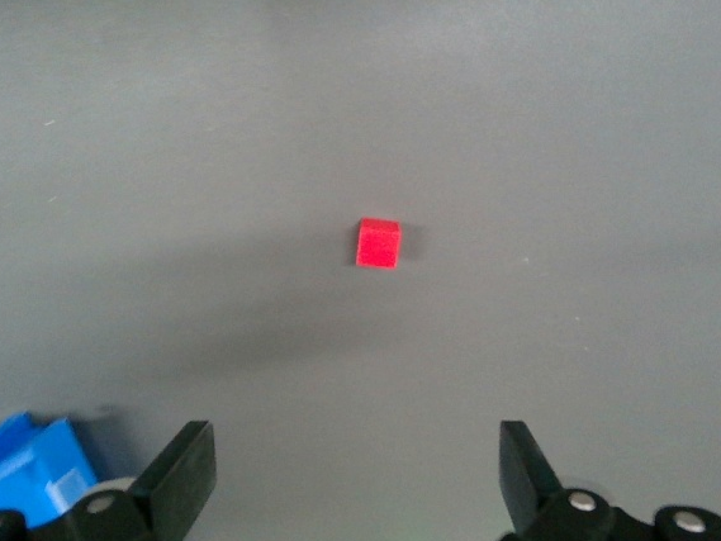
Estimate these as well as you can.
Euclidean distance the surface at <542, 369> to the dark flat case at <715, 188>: no dark flat case visible
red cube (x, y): <378, 245>
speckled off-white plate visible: no
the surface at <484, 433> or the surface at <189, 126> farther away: the surface at <484, 433>
